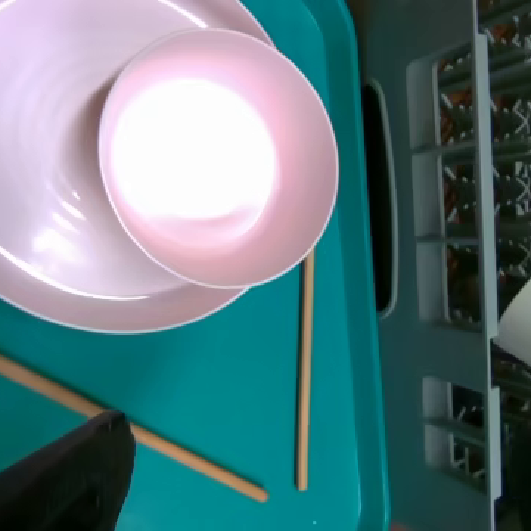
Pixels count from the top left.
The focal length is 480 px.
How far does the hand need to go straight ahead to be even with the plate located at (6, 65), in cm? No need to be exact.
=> 16 cm
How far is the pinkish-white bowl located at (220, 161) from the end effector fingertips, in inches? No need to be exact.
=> 8 in
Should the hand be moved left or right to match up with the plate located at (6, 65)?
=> left
